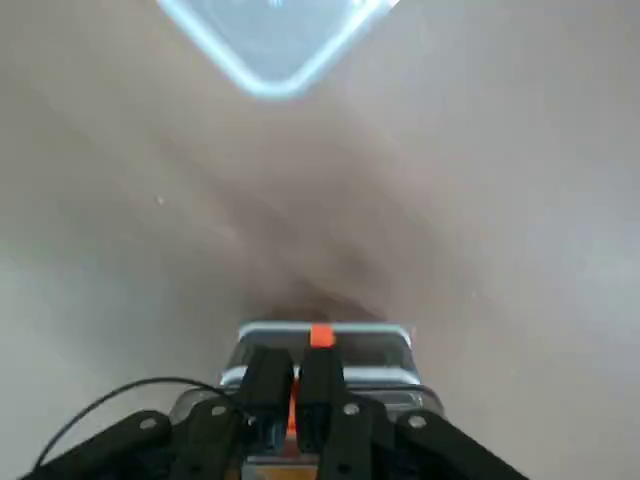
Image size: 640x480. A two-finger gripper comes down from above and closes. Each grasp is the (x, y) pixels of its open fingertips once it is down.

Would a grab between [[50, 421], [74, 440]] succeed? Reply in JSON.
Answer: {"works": true}

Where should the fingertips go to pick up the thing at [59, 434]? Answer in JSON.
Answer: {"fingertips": [[81, 393], [104, 411]]}

